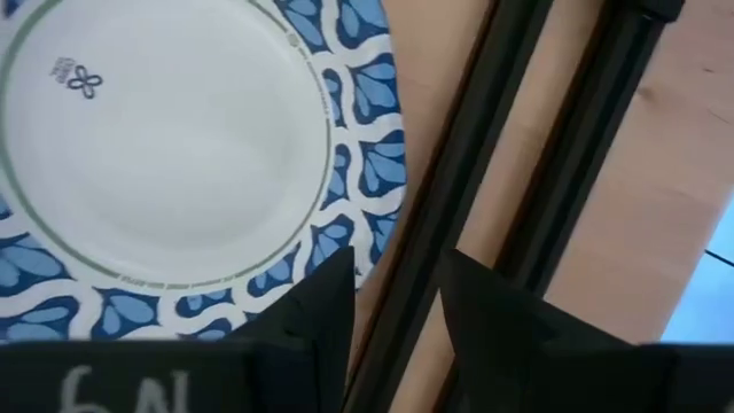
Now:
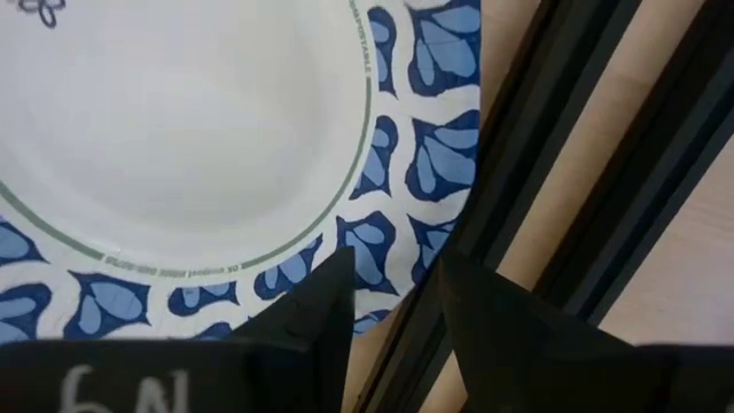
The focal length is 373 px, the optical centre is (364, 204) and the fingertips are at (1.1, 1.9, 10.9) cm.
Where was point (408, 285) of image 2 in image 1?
[368, 266]
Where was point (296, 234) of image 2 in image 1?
[280, 245]
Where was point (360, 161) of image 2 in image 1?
[326, 181]
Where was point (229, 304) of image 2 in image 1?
[227, 305]
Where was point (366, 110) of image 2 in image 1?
[327, 143]
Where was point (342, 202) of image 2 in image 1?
[314, 214]
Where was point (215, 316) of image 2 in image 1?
[215, 314]
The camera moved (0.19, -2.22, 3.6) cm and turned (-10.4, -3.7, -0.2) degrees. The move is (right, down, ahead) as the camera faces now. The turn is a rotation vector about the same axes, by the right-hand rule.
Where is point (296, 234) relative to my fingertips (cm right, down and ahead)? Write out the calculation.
In image 1: (280, 245)
Lens distortion: small
With the camera's turn undone = (280, 245) rotated by (10.4, 3.7, 0.2) degrees = (305, 177)
Disparity in y = 177 − 234 = -57 px
Pixels from centre = 177 − 204 = -27 px
Depth = (focal length × move down − pixels from centre × move ahead) / disparity = (373 × (-2.22) − (-27) × 3.6) / (-57) = (-828.06 − (-97.2)) / (-57) = -730.86 / (-57) = 12.8 cm
Right of the camera = (x − centre x) × depth / focal length = (296 − 364) × 12.8 / 373 = -2.3 cm
Down from the camera = (y − centre y) × depth / focal length = (234 − 204) × 12.8 / 373 = 1.0 cm
From the fingertips = (right, down, depth) − fingertips = (-2.3, 1.0, 12.8) − (1.1, 1.9, 10.9) = (-3.4, -0.9, 1.9) cm
Between the fingers? no
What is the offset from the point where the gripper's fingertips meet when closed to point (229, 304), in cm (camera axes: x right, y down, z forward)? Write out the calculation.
In image 1: (227, 305)
Lens distortion: small
With the camera's turn undone = (227, 305) rotated by (10.4, 3.7, 0.2) degrees = (257, 233)
Disparity in y = 233 − 304 = -71 px
Pixels from centre = 233 − 204 = 29 px
Depth = (focal length × move down − pixels from centre × move ahead) / disparity = (373 × (-2.22) − 29 × 3.6) / (-71) = (-828.06 − 104.4) / (-71) = -932.46 / (-71) = 13.1 cm
Right of the camera = (x − centre x) × depth / focal length = (229 − 364) × 13.1 / 373 = -4.7 cm
Down from the camera = (y − centre y) × depth / focal length = (304 − 204) × 13.1 / 373 = 3.5 cm
From the fingertips = (right, down, depth) − fingertips = (-4.7, 3.5, 13.1) − (1.1, 1.9, 10.9) = (-5.8, 1.6, 2.2) cm
Between the fingers? no
